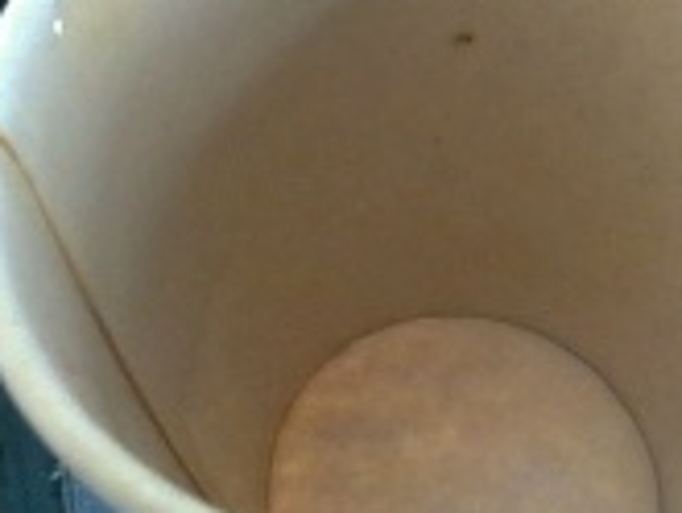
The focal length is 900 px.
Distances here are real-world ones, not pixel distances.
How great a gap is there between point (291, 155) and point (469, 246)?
39 millimetres

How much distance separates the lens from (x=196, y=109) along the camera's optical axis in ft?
0.307

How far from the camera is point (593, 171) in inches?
4.42

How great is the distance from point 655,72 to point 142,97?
53 mm

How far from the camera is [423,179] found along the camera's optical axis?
0.424ft

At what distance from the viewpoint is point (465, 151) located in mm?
123

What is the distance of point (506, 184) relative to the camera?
126 millimetres

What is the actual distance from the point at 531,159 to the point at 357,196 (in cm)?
2.6

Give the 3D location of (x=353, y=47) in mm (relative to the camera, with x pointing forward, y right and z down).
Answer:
(103, 1, -24)

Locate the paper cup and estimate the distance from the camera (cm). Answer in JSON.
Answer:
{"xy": [485, 233], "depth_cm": 13.7}

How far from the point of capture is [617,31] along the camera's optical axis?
3.64 inches

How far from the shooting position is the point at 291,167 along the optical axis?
11.6 centimetres

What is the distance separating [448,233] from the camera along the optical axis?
13.9 centimetres

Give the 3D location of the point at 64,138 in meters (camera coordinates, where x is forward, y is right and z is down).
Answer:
(0.076, -0.023, -0.010)

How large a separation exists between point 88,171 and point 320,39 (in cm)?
3.3
